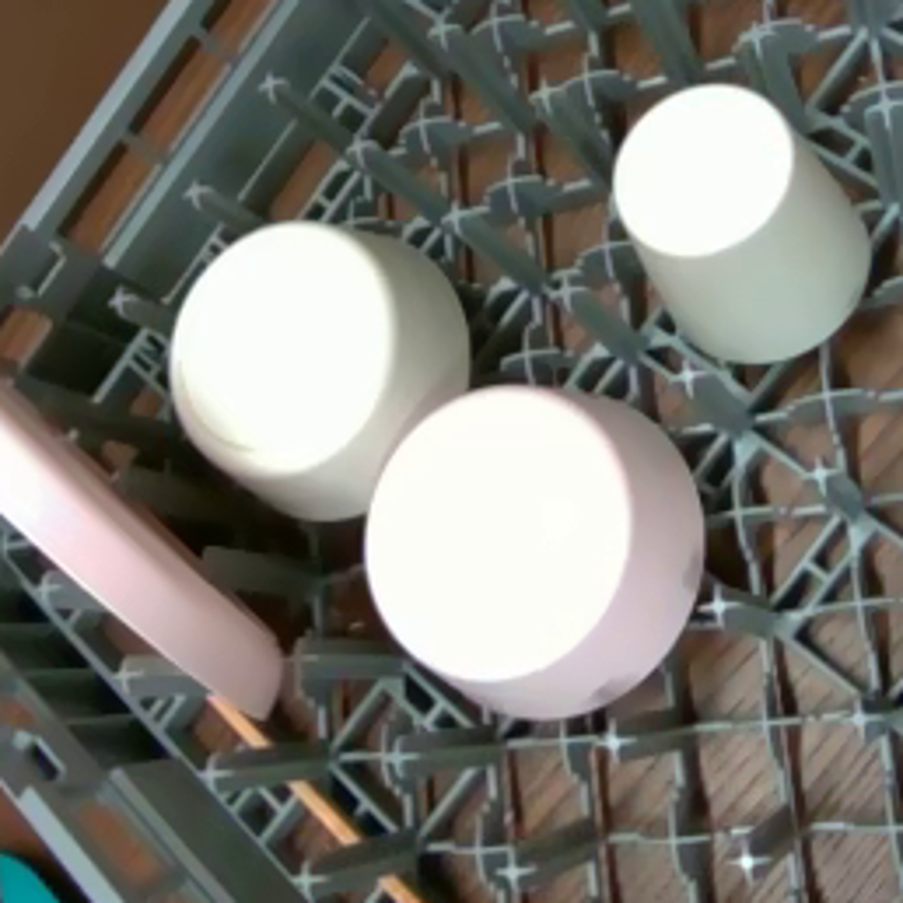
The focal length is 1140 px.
1. How much jaw opening does the cup @ column 740, row 218 require?
(A) 1.3 inches
(B) 2.5 inches
B
2. distance camera the cup @ column 740, row 218
(A) 6.9 inches
(B) 13.3 inches
B
3. real length of the cup @ column 740, row 218?
(A) 6.7 inches
(B) 2.3 inches
(C) 3.9 inches
(D) 11.6 inches
C
